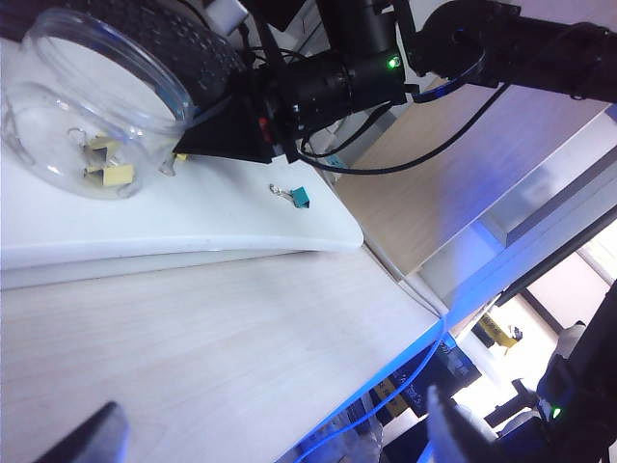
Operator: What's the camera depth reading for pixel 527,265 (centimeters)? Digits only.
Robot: 78.5
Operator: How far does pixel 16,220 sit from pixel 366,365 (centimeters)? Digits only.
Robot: 36.7
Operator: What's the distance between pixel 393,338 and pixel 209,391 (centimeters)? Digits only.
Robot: 32.9
